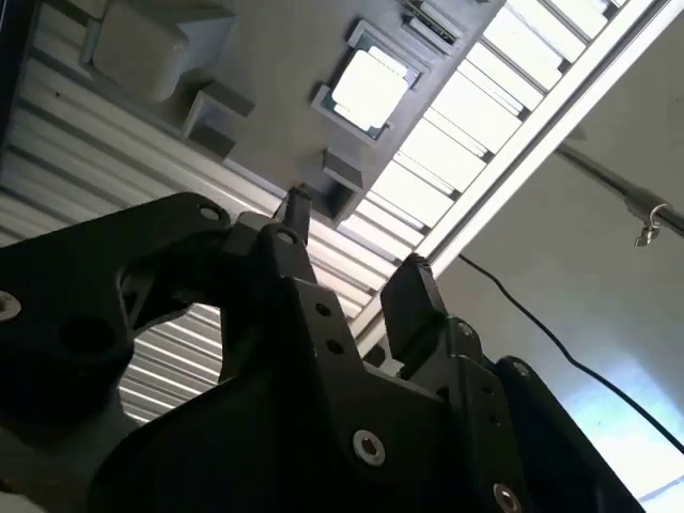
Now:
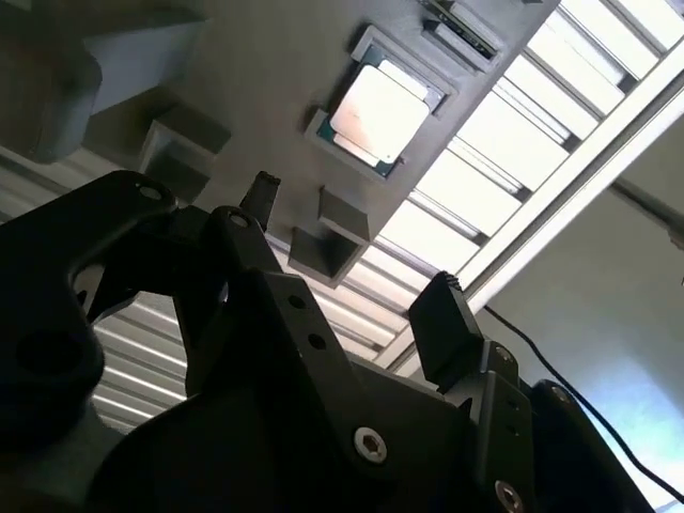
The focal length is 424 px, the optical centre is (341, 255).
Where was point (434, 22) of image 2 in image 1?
[410, 17]
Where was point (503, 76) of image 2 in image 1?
[466, 59]
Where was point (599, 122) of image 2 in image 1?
[543, 96]
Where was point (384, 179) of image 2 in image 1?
[374, 141]
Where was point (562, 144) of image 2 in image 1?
[517, 115]
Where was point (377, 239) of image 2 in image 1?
[369, 194]
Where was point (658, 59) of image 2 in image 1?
[586, 46]
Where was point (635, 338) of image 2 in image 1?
[623, 324]
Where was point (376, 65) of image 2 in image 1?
[367, 50]
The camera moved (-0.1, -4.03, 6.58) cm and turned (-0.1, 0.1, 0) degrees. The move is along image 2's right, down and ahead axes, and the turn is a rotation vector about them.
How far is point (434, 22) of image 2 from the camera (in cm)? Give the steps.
Same point in image 1: (410, 17)
Lens distortion: small
With the camera's turn undone = (410, 17) rotated by (0.1, -0.1, 0) degrees = (409, 16)
Disparity in x = 409 − 434 = -25 px
Pixels from centre = 409 − 341 = 68 px
Depth = (focal length × move right − pixels from centre × move ahead) / disparity = (424 × (-0.1) − 68 × 6.58) / (-25) = (-42.4 − 447.44) / (-25) = -489.84 / (-25) = 19.6 cm
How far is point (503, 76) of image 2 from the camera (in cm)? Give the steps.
Same point in image 1: (466, 59)
Lens distortion: small
With the camera's turn undone = (466, 59) rotated by (0.1, -0.1, 0) degrees = (465, 58)
Disparity in x = 465 − 503 = -38 px
Pixels from centre = 465 − 341 = 124 px
Depth = (focal length × move right − pixels from centre × move ahead) / disparity = (424 × (-0.1) − 124 × 6.58) / (-38) = (-42.4 − 815.92) / (-38) = -858.32 / (-38) = 22.6 cm
